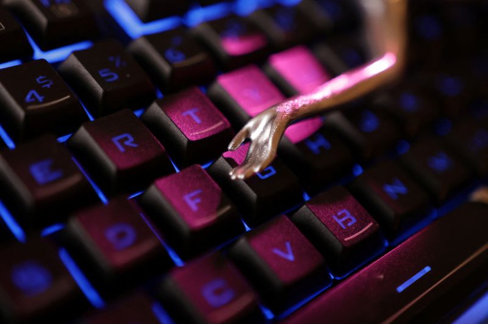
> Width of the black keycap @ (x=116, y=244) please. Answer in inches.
Around 0.7 inches.
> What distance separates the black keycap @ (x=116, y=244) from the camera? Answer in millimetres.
Around 131 millimetres.
